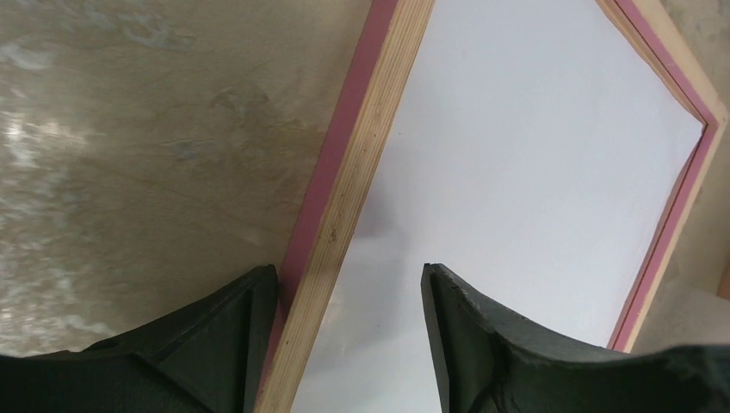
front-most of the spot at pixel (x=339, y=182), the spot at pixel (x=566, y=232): The spot at pixel (x=339, y=182).
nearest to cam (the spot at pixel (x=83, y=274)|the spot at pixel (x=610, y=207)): The spot at pixel (x=83, y=274).
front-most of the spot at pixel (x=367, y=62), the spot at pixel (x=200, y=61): The spot at pixel (x=200, y=61).
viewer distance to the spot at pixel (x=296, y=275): 0.14 meters.
